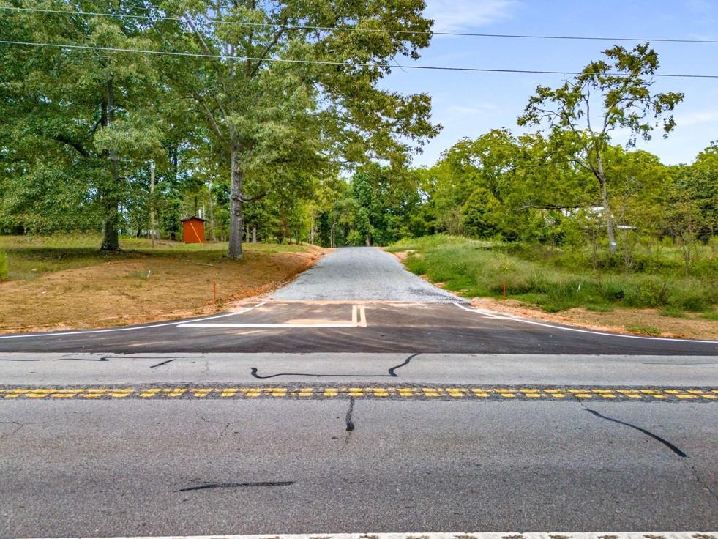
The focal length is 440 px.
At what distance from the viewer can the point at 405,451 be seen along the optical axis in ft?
13.4

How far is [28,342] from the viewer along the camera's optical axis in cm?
910

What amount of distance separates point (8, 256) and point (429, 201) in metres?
53.2

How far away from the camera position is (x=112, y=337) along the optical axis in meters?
9.62

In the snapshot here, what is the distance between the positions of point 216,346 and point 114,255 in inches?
702

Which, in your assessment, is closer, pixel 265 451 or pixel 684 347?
pixel 265 451

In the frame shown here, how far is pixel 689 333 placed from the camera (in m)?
10.8

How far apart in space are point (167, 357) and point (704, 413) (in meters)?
7.77

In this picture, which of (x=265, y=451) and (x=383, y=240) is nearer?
(x=265, y=451)

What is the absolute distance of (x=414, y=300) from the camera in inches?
608

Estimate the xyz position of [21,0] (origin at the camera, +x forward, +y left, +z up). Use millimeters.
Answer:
(19325, 14587, 11632)

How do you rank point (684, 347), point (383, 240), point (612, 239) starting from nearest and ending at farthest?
point (684, 347), point (612, 239), point (383, 240)

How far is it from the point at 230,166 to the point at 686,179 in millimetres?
36647

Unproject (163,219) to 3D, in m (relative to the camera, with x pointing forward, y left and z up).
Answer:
(45.96, 20.12, 5.17)

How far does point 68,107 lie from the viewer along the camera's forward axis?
22362 mm

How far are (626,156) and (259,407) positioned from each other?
3734 cm

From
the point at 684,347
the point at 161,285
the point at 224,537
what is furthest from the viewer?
the point at 161,285

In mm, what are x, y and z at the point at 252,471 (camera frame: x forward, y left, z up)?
(3725, 886, -1684)

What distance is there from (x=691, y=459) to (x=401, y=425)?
104 inches

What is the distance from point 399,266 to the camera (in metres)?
27.9

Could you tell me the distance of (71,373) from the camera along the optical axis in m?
6.66

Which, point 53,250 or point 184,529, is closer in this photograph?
point 184,529

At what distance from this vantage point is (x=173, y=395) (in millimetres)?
5634
